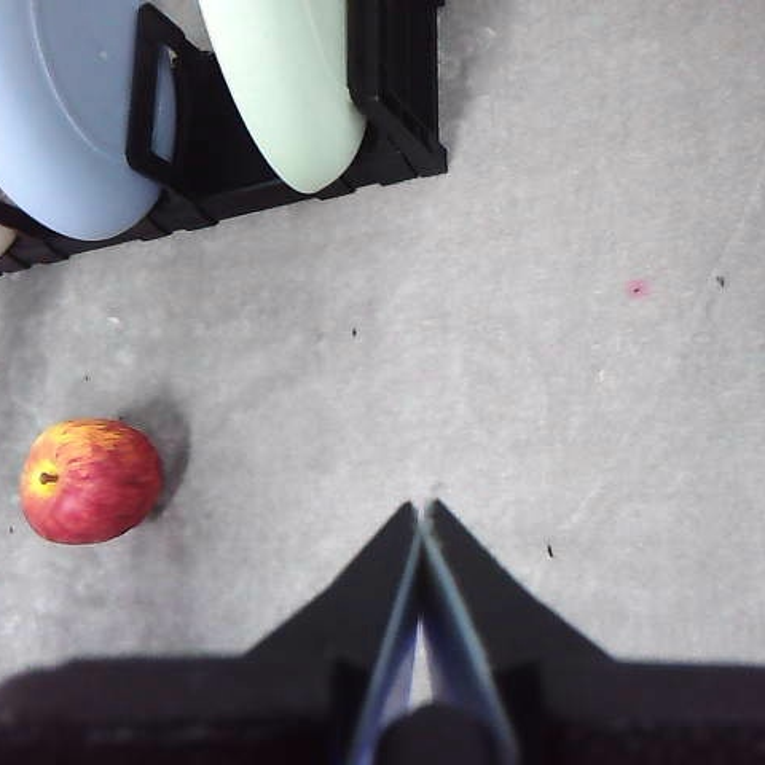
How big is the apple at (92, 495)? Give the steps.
Physical span ≈ 7.2 cm
Endpoints: (92, 419), (92, 544)
Span in pixels = 544 − 419 = 125 px
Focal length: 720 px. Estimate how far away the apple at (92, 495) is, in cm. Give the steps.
Distance from the camera = focal length × physical span / span in pixels = 720 × 7.2 / 125 = 41.5 cm
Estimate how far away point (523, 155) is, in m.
0.384
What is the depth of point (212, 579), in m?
0.429
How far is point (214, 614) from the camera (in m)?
0.424
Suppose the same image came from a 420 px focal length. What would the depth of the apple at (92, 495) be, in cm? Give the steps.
Distance from the camera = focal length × physical span / span in pixels = 420 × 7.2 / 125 = 24.2 cm
